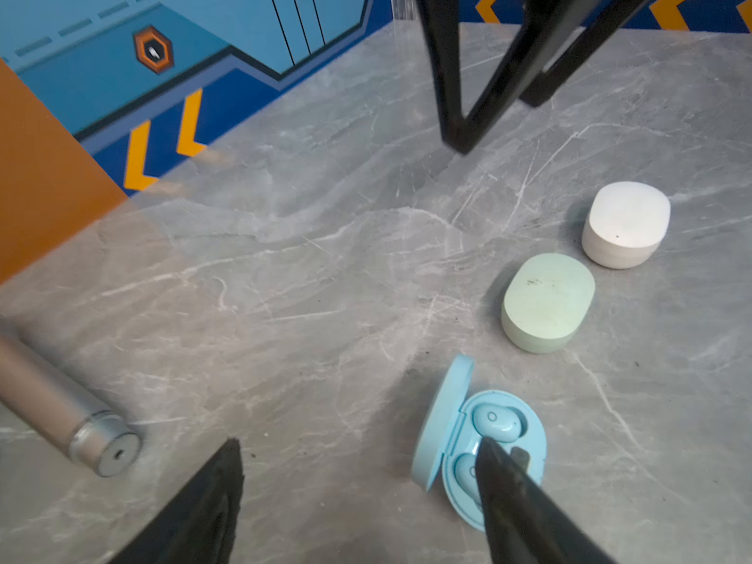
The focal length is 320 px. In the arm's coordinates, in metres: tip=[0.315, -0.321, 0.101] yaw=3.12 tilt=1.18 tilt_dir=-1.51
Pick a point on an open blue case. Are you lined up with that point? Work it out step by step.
Open blue case: at (442, 424)
Where the gripper would land if it went straight down: (392, 501)
Error right in the picture ≈ 0.029 m
Error up in the picture ≈ 0.019 m
Picture right, in the arm's axes = (cos(yaw), sin(yaw)) = (cos(3.12), sin(3.12)) = (-1.000, 0.022)
Picture up, in the arm's axes = (-sin(yaw), cos(yaw)) = (-0.022, -1.000)
Move = error right × picture right + error up × picture up = 0.029 × (-1.000, 0.022) + 0.019 × (-0.022, -1.000) = (-0.029, -0.018) m
Target = tip + move = (0.315, -0.321) + (-0.029, -0.018) = (0.286, -0.339) m
Distance to move = √((-0.029)² + (-0.018)²) = 0.034 m
Lined up (within 0.02 m)? 0.034 ≥ 0.02, so no
